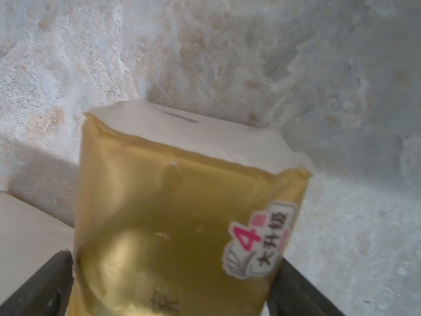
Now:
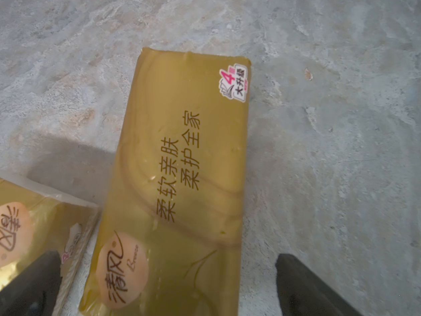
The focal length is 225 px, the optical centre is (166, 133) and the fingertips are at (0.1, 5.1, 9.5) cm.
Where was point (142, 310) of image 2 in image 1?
out of view
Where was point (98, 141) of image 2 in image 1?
[74, 156]
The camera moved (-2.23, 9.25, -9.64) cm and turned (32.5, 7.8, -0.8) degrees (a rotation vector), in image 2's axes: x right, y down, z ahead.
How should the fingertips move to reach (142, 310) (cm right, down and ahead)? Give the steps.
In image 1: out of view, so can't triangulate
Depth by eye ≈ 10.5 cm
Right of the camera ≈ -1.1 cm
Down from the camera ≈ 7.7 cm
Offset = (right, down, depth) - fingertips = (-1.1, 7.7, 10.5) - (0.1, 5.1, 9.5) = (-1.2, 2.6, 1.0) cm
Between the fingers? no
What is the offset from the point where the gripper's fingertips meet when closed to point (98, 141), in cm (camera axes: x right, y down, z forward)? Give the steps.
In image 1: (74, 156)
Lens distortion: small
With the camera's turn undone = (74, 156) rotated by (-32.5, -7.8, 0.8) degrees = (1, 318)
Parallax in y = 318 - 141 = 177 px
Pixels from centre = 318 - 133 = 185 px
Depth = (focal length × move down - pixels from centre × move ahead) / parallax = (225 × 9.25 - 185 × (-9.64)) / 177 = (2081.25 - (-1783.4)) / 177 = 3864.65 / 177 = 21.8 cm
Right of the camera = (x - centre x) × depth / focal length = (98 - 166) × 21.8 / 225 = -6.6 cm
Down from the camera = (y - centre y) × depth / focal length = (141 - 133) × 21.8 / 225 = 0.8 cm
Offset = (right, down, depth) - fingertips = (-6.6, 0.8, 21.8) - (0.1, 5.1, 9.5) = (-6.7, -4.3, 12.3) cm
Between the fingers? no
